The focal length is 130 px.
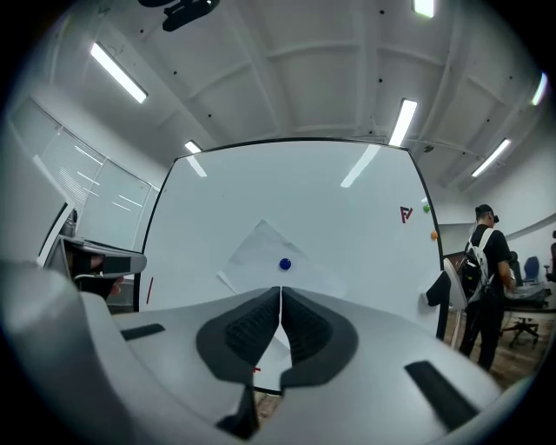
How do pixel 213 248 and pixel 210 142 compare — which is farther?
pixel 210 142

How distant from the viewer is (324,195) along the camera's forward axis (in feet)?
1.320

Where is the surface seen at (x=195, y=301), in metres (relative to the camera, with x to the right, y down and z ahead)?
(-0.275, 0.263, 0.353)

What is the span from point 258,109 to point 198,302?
294.7cm

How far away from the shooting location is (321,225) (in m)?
0.372

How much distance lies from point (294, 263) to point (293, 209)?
0.164 m

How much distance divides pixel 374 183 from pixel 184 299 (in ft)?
2.546

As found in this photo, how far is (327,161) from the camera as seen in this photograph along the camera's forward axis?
0.447 meters

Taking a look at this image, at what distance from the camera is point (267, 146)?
0.521m

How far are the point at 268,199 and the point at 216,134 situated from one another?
10.473ft

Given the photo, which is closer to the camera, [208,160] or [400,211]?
[400,211]

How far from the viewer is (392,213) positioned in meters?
0.347

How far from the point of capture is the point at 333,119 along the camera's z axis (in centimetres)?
207.7

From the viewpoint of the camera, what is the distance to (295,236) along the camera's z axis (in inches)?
14.65

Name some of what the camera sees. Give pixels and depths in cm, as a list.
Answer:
- sheet (274, 259): 36.1 cm

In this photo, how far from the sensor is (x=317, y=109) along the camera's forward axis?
1953 millimetres

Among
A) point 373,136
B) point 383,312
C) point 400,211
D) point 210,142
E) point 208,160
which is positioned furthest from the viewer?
point 210,142

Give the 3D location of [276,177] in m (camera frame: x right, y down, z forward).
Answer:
(-0.009, -0.157, 0.453)
